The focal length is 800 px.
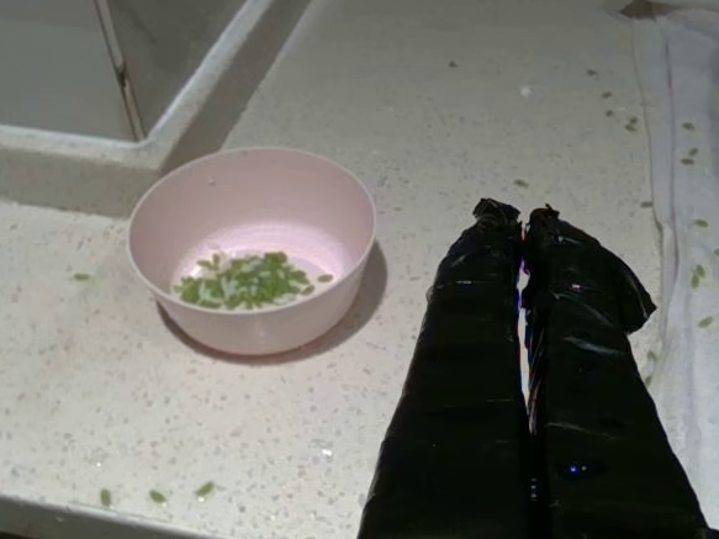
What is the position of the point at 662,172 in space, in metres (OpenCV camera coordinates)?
(0.191, -0.061, 0.491)

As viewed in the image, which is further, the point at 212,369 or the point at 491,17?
the point at 491,17

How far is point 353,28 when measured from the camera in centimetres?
63.1

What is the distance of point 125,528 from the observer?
1.143ft

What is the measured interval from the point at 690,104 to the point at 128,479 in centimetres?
42.8

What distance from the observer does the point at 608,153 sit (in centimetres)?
50.9

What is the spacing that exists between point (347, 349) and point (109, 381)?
115mm

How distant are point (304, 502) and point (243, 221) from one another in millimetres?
172

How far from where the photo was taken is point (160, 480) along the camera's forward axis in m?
0.356

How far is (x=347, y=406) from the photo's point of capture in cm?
38.0

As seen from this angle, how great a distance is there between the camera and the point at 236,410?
0.381 m

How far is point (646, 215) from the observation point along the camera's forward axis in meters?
0.464

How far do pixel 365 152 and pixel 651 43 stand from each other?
0.826ft

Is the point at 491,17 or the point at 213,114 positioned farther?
the point at 491,17

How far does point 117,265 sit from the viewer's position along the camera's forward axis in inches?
17.77

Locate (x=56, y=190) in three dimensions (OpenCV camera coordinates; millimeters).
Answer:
(-169, -44, 475)

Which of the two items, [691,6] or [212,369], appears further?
[691,6]
